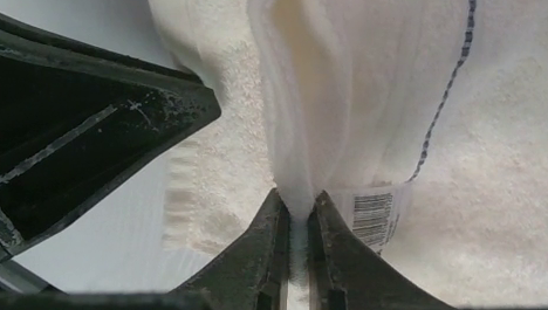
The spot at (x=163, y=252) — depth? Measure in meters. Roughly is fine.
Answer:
0.28 meters.
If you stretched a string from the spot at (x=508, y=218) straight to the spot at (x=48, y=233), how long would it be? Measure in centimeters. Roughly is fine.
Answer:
Around 15 centimeters, point to point.
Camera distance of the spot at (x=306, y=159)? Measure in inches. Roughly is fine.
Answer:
It's about 5 inches away.
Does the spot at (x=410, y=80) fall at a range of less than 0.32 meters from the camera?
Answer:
yep
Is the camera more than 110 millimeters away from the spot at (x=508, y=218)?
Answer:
yep
